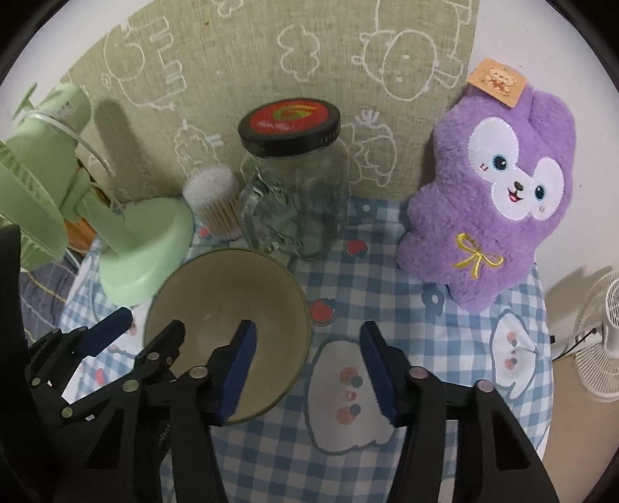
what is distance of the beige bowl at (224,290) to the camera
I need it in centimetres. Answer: About 18.4 cm from the camera.
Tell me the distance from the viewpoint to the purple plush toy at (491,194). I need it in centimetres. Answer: Roughly 12.4 cm from the viewpoint.
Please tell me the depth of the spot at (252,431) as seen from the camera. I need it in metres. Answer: Maybe 0.166 m.
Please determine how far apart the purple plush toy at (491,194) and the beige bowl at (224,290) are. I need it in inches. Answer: Straight line: 8.5 in.
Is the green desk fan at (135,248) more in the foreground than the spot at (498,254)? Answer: no
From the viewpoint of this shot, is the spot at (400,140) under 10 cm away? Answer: no
